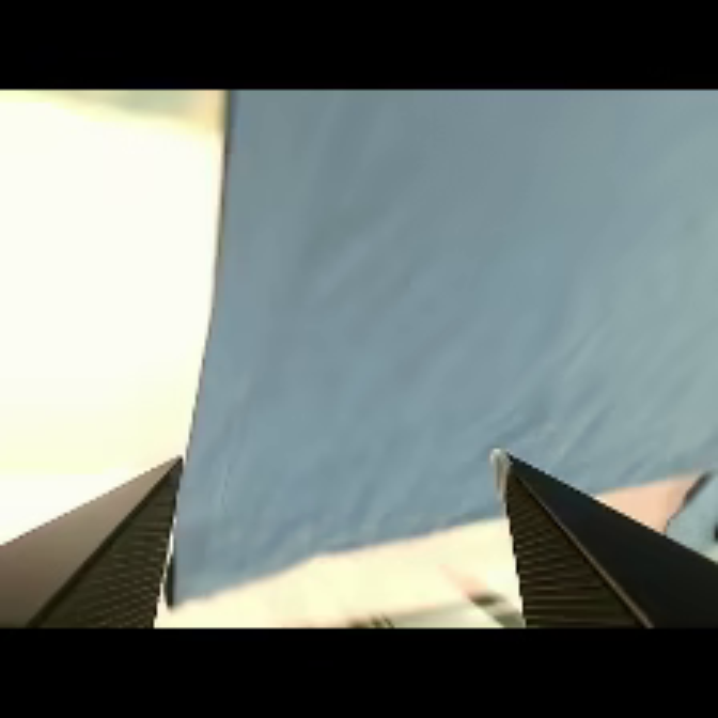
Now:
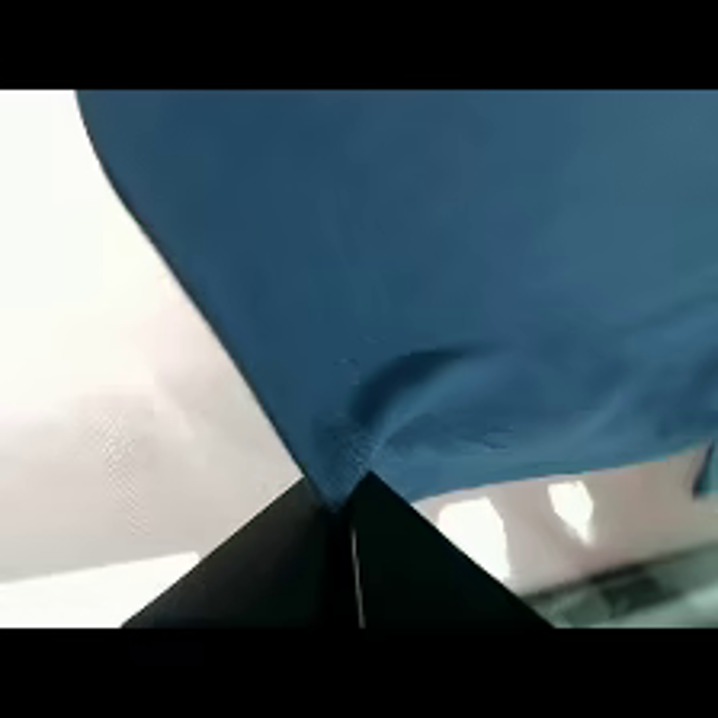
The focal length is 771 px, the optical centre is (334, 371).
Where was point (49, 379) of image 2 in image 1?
[163, 443]
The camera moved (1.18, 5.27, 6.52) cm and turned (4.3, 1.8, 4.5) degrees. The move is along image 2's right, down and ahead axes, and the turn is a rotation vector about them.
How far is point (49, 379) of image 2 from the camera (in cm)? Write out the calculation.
Same point in image 1: (163, 443)
Lens distortion: small
Without the rotation = (163, 443) rotated by (-4.3, -1.8, -4.5) degrees = (144, 517)
Shift in y = 517 - 379 = 138 px
Pixels from centre = 517 - 371 = 146 px
Depth = (focal length × move down - pixels from centre × move ahead) / shift = (771 × 5.27 - 146 × 6.52) / 138 = (4063.17 - 951.92) / 138 = 3111.25 / 138 = 22.5 cm
